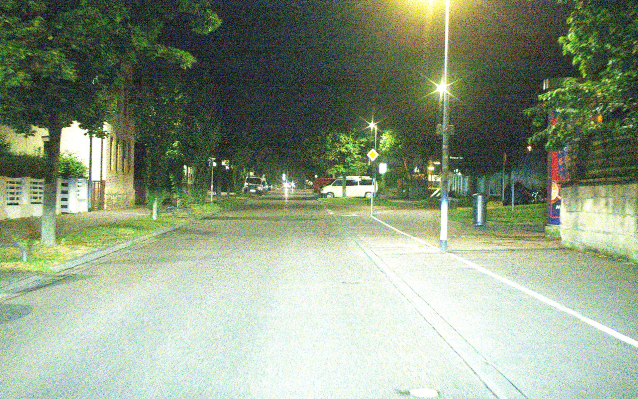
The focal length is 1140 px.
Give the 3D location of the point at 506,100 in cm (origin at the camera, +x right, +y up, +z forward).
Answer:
(1208, 603, 7258)

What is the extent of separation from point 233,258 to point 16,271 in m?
5.77

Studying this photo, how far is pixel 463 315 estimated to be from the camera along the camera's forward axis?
13.0 metres

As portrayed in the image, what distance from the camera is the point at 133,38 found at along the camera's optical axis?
21104 millimetres

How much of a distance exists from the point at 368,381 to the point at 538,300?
5.90 metres

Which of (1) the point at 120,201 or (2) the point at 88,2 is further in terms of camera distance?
(1) the point at 120,201

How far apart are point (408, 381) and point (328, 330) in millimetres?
3180

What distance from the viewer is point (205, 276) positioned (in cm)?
1876

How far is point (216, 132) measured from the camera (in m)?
58.2

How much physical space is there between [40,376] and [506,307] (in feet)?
21.3

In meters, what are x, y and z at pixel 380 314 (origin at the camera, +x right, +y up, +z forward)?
(0.76, -1.40, 13.50)

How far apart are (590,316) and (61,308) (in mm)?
6282

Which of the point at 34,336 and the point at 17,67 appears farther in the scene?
the point at 17,67

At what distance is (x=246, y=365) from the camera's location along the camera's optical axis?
9711 millimetres

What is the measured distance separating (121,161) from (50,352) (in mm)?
45919

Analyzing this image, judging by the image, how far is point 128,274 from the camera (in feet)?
63.3

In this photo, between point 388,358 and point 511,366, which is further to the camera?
point 388,358

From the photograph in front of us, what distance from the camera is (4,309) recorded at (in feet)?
45.2

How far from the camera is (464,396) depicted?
831cm

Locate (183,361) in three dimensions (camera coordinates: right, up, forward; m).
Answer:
(-1.15, -1.43, 9.84)

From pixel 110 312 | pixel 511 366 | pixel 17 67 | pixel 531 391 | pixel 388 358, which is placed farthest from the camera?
pixel 17 67

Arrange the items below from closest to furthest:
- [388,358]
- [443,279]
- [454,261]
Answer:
[388,358], [443,279], [454,261]

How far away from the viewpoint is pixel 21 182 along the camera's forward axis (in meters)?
36.8
